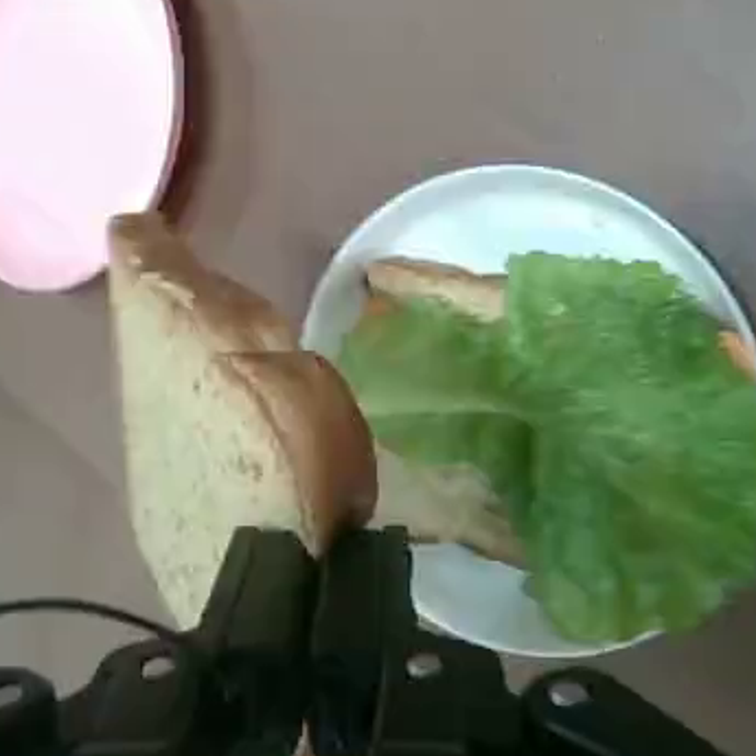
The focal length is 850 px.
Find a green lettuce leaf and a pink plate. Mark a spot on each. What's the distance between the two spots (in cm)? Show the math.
Green lettuce leaf: at (634, 452), depth ≈ 27.0 cm
Pink plate: at (49, 69), depth ≈ 44.9 cm
Difference in the image plane ≈ 30.9 cm
Depth difference = 44.9 − 27.0 = 17.9 cm
Straight-line distance = √(difference in the image plane² + depth difference²) = √(30.9² + 17.9²) = 35.7 cm
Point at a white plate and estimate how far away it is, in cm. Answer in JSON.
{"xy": [478, 215], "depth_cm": 32.7}
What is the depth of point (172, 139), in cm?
38.5
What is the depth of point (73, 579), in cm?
48.6
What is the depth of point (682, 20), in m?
0.291
